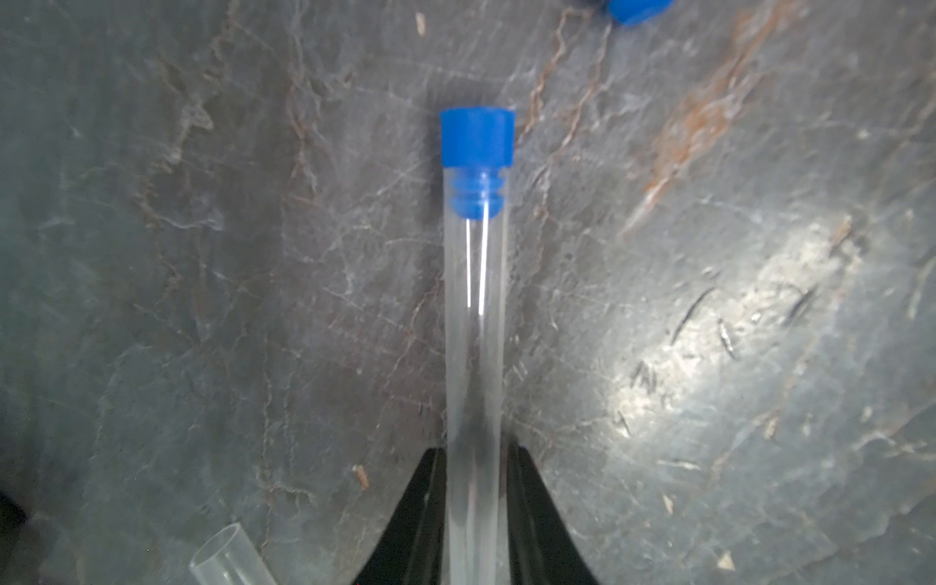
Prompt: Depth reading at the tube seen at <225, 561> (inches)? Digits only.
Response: 4.7

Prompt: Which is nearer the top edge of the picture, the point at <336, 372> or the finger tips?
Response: the point at <336, 372>

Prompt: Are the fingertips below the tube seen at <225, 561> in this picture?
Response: no

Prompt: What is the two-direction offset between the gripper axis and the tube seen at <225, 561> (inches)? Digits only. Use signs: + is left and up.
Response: 3.6, -2.0

